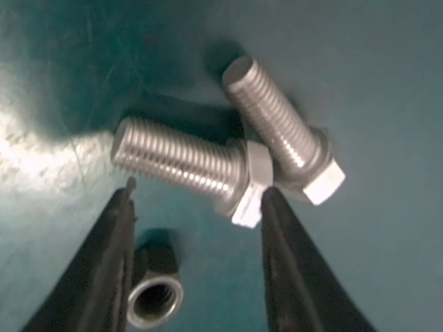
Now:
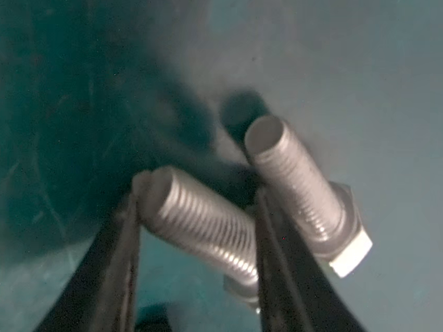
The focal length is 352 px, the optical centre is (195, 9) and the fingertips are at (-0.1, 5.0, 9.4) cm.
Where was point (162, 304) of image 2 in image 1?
[164, 229]
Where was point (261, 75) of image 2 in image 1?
[235, 22]
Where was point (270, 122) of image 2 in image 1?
[244, 61]
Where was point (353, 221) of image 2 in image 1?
[326, 154]
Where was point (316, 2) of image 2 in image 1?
out of view
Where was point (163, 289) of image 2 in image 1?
[164, 215]
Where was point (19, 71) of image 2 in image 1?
[32, 8]
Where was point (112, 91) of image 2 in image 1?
[105, 29]
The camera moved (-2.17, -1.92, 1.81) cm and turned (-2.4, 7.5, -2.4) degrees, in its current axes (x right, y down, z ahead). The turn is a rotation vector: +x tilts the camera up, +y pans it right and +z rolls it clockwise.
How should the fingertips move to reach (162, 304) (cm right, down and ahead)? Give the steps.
Same point in image 1: (164, 229)
Lens distortion: small
Corrected for the turn = (164, 229) rotated by (2.4, -7.5, 2.4) degrees = (109, 211)
Disparity in y = 211 − 304 = -93 px
Pixels from centre = 211 − 9 = 202 px
Depth = (focal length × move down − pixels from centre × move ahead) / disparity = (352 × (-1.92) − 202 × 1.81) / (-93) = (-675.84 − 365.62) / (-93) = -1041.46 / (-93) = 11.2 cm
Right of the camera ≈ -1.1 cm
Down from the camera ≈ 8.8 cm
Offset = (right, down, depth) − fingertips = (-1.1, 8.8, 11.2) − (-0.1, 5.0, 9.4) = (-1.0, 3.8, 1.8) cm
Between the fingers? no
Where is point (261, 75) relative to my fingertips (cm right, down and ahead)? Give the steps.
Same point in image 1: (235, 22)
Lens distortion: small
Corrected for the turn = (235, 22) rotated by (2.4, -7.5, 2.4) degrees = (188, 8)
Disparity in x = 188 − 261 = -73 px
Pixels from centre = 188 − 195 = -7 px
Depth = (focal length × move right − pixels from centre × move ahead) / disparity = (352 × (-2.17) − (-7) × 1.81) / (-73) = (-763.84 − (-12.67)) / (-73) = -751.17 / (-73) = 10.3 cm
Right of the camera = (x − centre x) × depth / focal length = (261 − 195) × 10.3 / 352 = 1.9 cm
Down from the camera = (y − centre y) × depth / focal length = (75 − 9) × 10.3 / 352 = 1.9 cm
Offset = (right, down, depth) − fingertips = (1.9, 1.9, 10.3) − (-0.1, 5.0, 9.4) = (2.0, -3.1, 0.9) cm
Between the fingers? no
